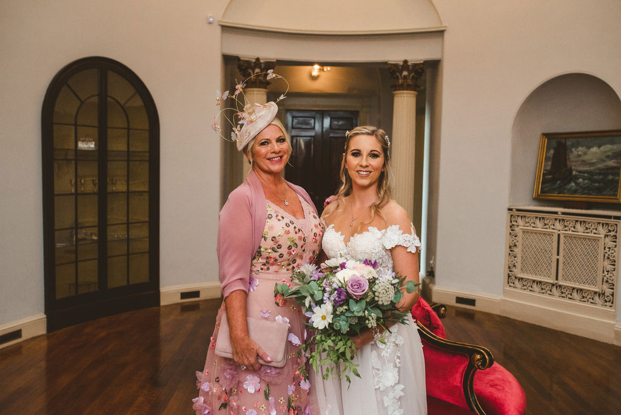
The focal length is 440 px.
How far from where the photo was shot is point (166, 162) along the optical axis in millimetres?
5840

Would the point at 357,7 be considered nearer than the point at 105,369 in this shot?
No

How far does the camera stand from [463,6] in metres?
5.78

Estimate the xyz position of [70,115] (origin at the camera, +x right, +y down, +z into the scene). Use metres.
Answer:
(-2.67, -1.02, 4.93)

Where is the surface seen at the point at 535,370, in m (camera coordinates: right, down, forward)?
(2.04, 1.48, 4.02)

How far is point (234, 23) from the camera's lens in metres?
6.01

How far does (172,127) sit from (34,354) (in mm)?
3046

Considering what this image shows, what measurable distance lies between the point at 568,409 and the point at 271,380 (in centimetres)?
266

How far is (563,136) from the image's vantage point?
5.65m

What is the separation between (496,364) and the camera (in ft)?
8.70

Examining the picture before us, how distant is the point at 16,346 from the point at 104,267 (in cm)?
125

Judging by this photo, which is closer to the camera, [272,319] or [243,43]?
[272,319]

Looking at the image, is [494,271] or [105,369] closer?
[105,369]

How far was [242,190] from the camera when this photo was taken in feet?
6.73

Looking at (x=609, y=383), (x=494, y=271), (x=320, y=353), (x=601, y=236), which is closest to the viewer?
(x=320, y=353)

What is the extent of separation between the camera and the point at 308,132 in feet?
28.6

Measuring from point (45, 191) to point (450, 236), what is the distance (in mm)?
4933

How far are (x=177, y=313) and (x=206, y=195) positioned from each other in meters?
1.60

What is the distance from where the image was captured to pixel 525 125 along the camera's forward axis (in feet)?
19.2

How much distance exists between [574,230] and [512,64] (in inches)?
85.3

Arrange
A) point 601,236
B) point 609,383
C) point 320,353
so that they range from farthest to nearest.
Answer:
point 601,236
point 609,383
point 320,353

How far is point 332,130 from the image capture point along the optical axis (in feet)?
28.7

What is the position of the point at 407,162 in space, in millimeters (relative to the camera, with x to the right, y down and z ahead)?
(1445, -671, 6582)
